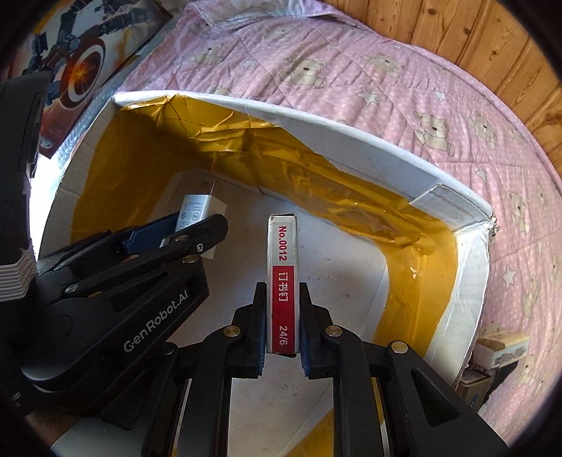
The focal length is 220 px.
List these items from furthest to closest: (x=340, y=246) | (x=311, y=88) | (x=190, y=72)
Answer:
(x=190, y=72), (x=311, y=88), (x=340, y=246)

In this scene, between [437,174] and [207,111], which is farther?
[207,111]

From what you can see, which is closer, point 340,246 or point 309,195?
point 309,195

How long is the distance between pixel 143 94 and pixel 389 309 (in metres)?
0.209

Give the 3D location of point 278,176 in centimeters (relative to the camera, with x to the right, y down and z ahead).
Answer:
(0.0, -3.7, 13.7)

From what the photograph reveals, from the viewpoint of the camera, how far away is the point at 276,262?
0.333 feet

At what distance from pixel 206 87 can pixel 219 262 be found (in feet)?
0.783

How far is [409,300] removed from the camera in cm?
11.1

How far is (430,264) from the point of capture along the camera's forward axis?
0.334ft

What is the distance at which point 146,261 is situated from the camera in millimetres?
77

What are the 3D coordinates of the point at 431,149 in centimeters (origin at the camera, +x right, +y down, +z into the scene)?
(17.1, -9.4, 18.5)

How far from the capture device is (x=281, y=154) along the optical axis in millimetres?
104

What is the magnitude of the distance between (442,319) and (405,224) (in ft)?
0.187

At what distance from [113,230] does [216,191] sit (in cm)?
10.3

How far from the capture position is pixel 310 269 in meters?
0.176

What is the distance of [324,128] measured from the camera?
72 mm

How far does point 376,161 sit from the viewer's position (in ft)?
0.244

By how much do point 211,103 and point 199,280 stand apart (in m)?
0.076

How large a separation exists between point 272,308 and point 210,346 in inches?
1.32

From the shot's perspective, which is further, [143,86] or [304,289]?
[143,86]

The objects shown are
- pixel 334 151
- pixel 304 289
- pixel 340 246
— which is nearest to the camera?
pixel 334 151

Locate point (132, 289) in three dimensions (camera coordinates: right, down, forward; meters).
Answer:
(-0.051, 0.020, 0.061)

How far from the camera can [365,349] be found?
0.233 feet
